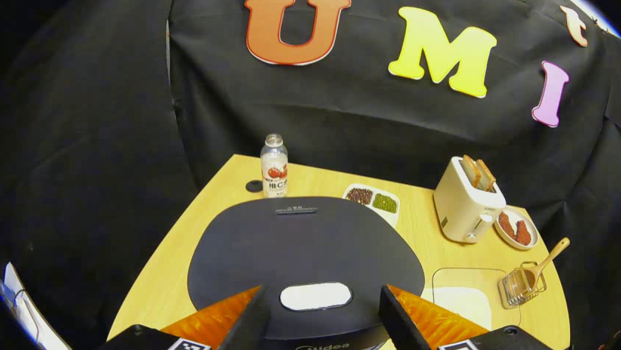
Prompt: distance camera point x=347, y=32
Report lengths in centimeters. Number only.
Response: 54.9

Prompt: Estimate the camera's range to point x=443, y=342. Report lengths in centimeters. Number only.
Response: 6.3

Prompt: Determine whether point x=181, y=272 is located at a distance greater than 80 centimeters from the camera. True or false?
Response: False

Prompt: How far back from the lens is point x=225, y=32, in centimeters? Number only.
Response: 57.9

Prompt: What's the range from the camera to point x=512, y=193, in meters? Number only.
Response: 0.667

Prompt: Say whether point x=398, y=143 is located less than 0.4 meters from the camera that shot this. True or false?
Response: False

